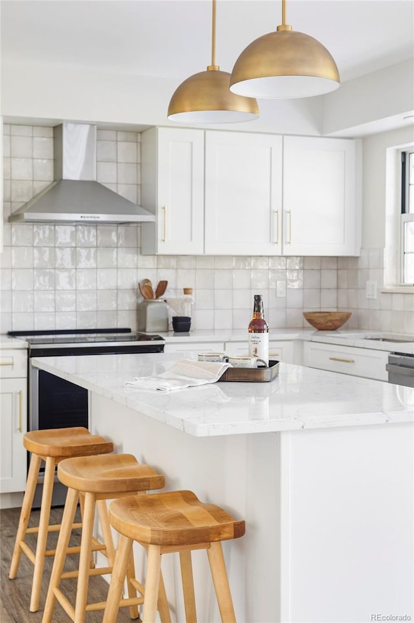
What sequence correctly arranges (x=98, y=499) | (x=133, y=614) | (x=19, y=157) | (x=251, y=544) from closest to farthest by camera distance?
(x=251, y=544), (x=98, y=499), (x=133, y=614), (x=19, y=157)

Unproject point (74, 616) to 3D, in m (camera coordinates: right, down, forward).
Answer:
(-0.45, 1.03, 2.51)

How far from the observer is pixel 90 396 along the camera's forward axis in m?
3.41

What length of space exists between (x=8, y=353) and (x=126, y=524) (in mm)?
2395

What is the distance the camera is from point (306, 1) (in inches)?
134

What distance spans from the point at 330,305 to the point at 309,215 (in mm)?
828

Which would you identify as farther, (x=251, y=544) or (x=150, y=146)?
(x=150, y=146)

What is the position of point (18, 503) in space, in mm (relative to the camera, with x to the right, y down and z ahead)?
(-1100, 1119, 4348)

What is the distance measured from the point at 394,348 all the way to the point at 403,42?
1643mm

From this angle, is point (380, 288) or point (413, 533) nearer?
point (413, 533)

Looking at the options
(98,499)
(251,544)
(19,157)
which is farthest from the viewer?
(19,157)

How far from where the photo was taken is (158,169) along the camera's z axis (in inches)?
185

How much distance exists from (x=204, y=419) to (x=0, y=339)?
2791mm

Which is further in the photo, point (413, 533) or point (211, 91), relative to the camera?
point (211, 91)

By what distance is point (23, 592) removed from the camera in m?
3.11

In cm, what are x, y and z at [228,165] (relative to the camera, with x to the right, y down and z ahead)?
(14, -95, 485)

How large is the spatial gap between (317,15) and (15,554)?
9.34 feet

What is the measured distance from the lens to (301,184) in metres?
5.04

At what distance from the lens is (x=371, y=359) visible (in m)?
4.25

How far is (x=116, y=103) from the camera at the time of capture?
15.1ft

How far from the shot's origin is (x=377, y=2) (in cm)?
342

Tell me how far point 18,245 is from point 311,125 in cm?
210

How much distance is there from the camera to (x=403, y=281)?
503 centimetres
